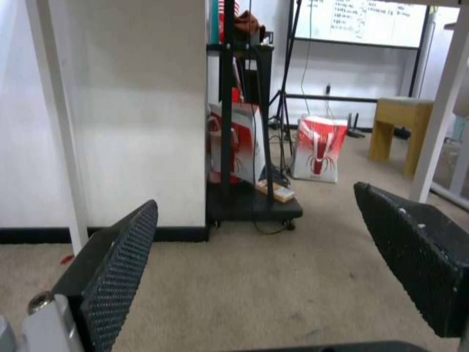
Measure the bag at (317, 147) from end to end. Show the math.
Actual span ≈ 26.6 cm
Edge pixels: (296, 145), (339, 151)
Span in pixels = √((339 - 296)² + (151 - 145)²) = 43 px
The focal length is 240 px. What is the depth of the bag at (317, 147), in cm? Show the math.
Distance = focal length · actual span / span in pixels = 240 · 26.6 / 43 = 148.5 cm
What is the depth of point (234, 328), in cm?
63.4
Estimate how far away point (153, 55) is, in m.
0.76
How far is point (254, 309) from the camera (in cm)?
68.9
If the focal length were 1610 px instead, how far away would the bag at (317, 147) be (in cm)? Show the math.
Distance = focal length · actual span / span in pixels = 1610 · 26.6 / 43 = 996.0 cm
